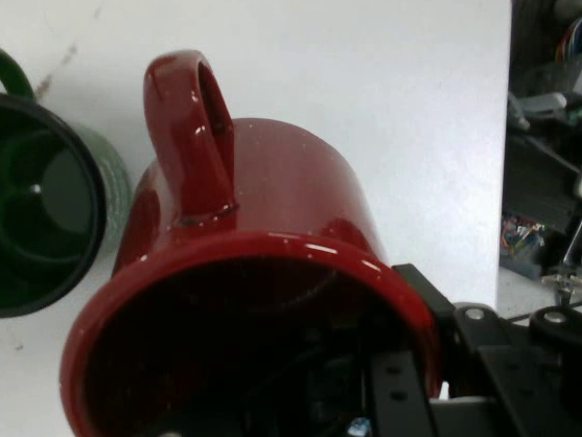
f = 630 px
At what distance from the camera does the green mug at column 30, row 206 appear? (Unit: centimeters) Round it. Approximately 33 centimeters
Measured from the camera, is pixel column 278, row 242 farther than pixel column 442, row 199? Nope
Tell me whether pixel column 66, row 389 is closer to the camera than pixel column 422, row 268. Yep
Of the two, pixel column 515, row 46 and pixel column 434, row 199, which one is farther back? Pixel column 515, row 46
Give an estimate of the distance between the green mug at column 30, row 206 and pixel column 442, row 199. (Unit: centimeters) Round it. Approximately 21 centimeters
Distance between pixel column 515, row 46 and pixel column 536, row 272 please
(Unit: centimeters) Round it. Approximately 27 centimeters
